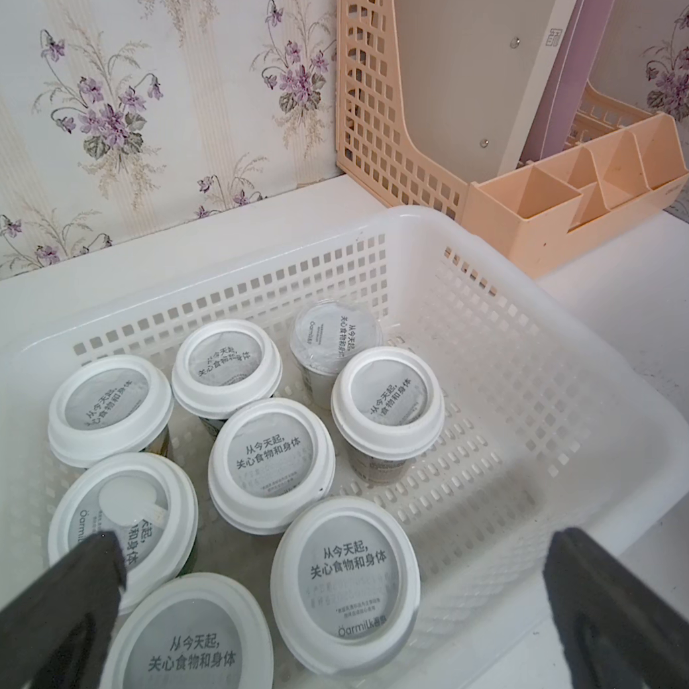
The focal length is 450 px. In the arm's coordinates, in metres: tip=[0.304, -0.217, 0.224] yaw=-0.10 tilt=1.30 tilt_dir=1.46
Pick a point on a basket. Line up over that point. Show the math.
Basket: at (523, 353)
Going straight down, the gripper lands at: (332, 681)
Offset right in the image: about 0.139 m
Offset up in the image: about 0.180 m
Image right, in the arm's axes = (cos(yaw), sin(yaw)) = (cos(-0.10), sin(-0.10)) = (0.995, -0.100)
Image up, in the arm's axes = (-sin(yaw), cos(yaw)) = (0.100, 0.995)
Move = offset right * image right + offset up * image up = 0.139 * (0.995, -0.100) + 0.180 * (0.100, 0.995) = (0.156, 0.165) m
Goal = tip + move = (0.304, -0.217) + (0.156, 0.165) = (0.460, -0.052) m
Distance to move = sqrt(0.156^2 + 0.165^2) = 0.227 m
Lined up to begin with (within 0.02 m)? 0.227 >= 0.02, so no
